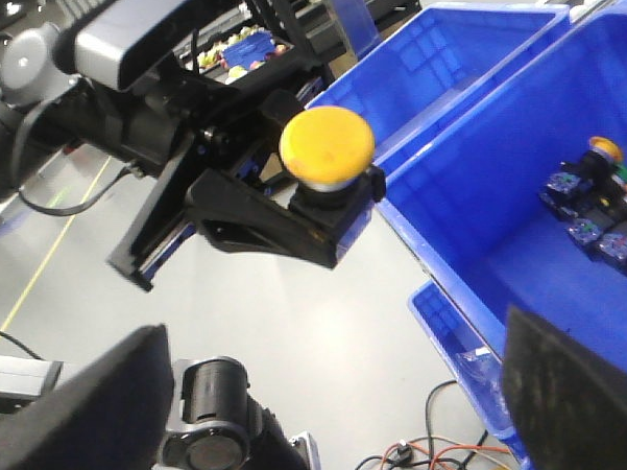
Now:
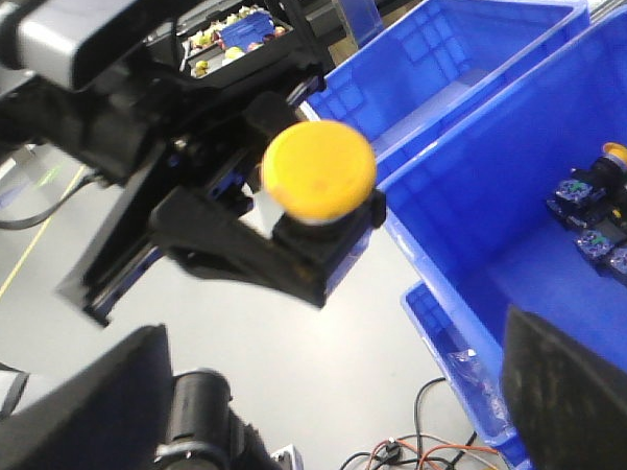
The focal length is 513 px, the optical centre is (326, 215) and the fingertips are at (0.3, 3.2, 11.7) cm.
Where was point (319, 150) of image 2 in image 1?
[326, 128]
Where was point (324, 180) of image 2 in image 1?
[332, 151]
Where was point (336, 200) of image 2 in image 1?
[342, 167]
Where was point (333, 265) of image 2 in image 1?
[342, 230]
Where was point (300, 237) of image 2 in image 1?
[313, 207]
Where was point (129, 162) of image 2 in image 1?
[164, 151]
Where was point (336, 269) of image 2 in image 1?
[344, 234]
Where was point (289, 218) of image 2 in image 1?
[303, 188]
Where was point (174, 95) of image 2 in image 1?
[201, 93]
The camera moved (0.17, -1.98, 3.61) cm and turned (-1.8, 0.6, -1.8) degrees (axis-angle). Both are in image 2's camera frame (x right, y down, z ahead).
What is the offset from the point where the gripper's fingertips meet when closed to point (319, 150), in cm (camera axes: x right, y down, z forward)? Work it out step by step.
Match in image 1: (326, 128)
Lens distortion: small
Corrected for the turn = (326, 128) rotated by (1.8, -0.6, 1.8) degrees = (324, 111)
Parallax in y = 111 - 150 = -39 px
Pixels from centre = 111 - 215 = -104 px
Depth = (focal length * move down - pixels from centre * move ahead) / parallax = (513 * (-1.98) - (-104) * 3.61) / (-39) = (-1015.74 - (-375.44)) / (-39) = -640.3 / (-39) = 16.4 cm
Right of the camera = (x - centre x) * depth / focal length = (319 - 326) * 16.4 / 513 = -0.2 cm
Down from the camera = (y - centre y) * depth / focal length = (150 - 215) * 16.4 / 513 = -2.1 cm
From the fingertips = (right, down, depth) - fingertips = (-0.2, -2.1, 16.4) - (0.3, 3.2, 11.7) = (-0.5, -5.3, 4.7) cm
If I closed now, would that point be between the fingertips? no
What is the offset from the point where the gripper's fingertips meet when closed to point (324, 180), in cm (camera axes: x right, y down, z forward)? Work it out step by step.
Match in image 1: (332, 151)
Lens distortion: small
Corrected for the turn = (332, 151) rotated by (1.8, -0.6, 1.8) degrees = (329, 135)
Parallax in y = 135 - 180 = -45 px
Pixels from centre = 135 - 215 = -80 px
Depth = (focal length * move down - pixels from centre * move ahead) / parallax = (513 * (-1.98) - (-80) * 3.61) / (-45) = (-1015.74 - (-288.8)) / (-45) = -726.94 / (-45) = 16.2 cm
Right of the camera = (x - centre x) * depth / focal length = (324 - 326) * 16.2 / 513 = -0.1 cm
Down from the camera = (y - centre y) * depth / focal length = (180 - 215) * 16.2 / 513 = -1.1 cm
From the fingertips = (right, down, depth) - fingertips = (-0.1, -1.1, 16.2) - (0.3, 3.2, 11.7) = (-0.4, -4.3, 4.5) cm
If I closed now, would that point be between the fingertips? no
